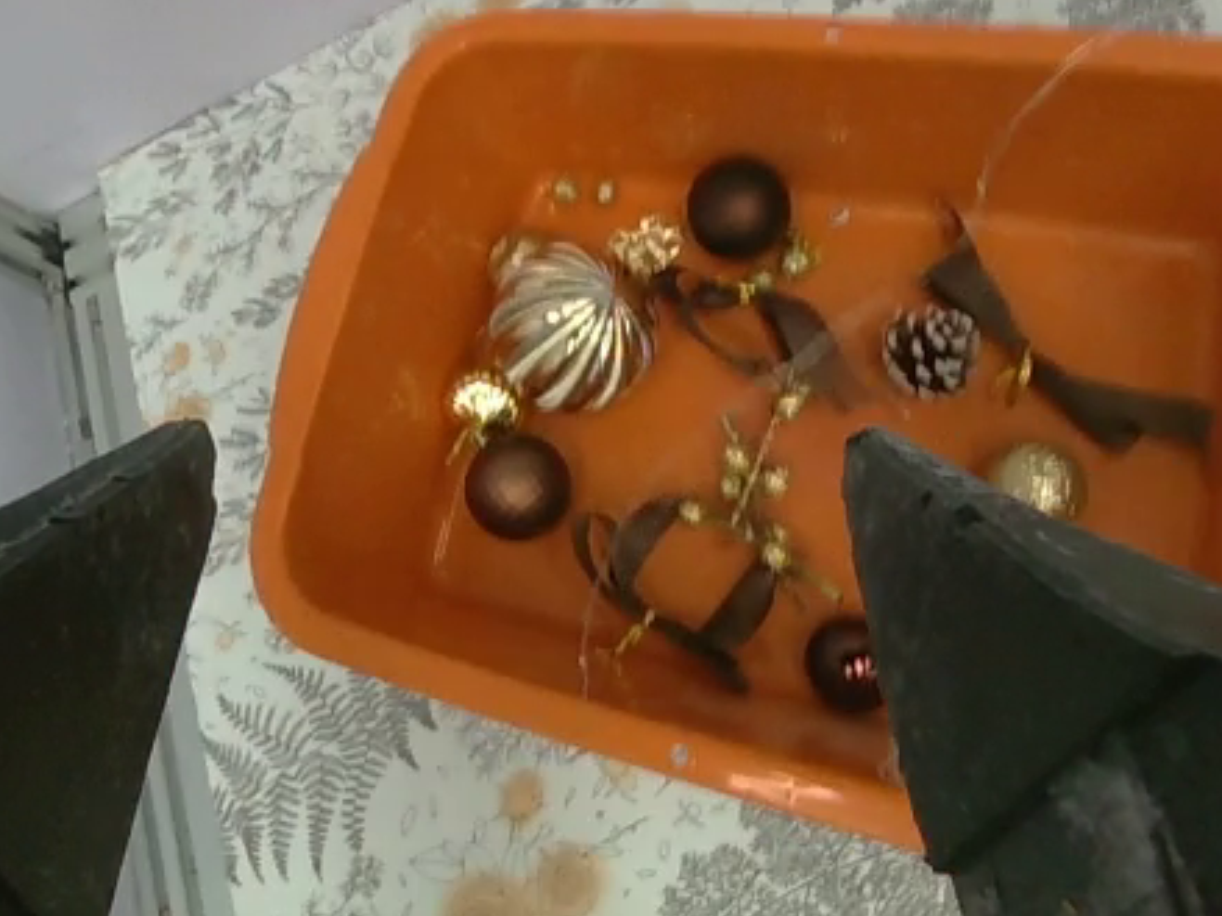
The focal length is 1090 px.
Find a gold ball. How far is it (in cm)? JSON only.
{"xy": [1028, 471], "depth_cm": 41.0}
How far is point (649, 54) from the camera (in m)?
0.455
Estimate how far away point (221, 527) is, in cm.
56.8
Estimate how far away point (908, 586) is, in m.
0.123
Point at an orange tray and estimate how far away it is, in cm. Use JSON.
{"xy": [1195, 221], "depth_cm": 43.3}
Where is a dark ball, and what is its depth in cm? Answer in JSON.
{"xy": [739, 201], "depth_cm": 47.8}
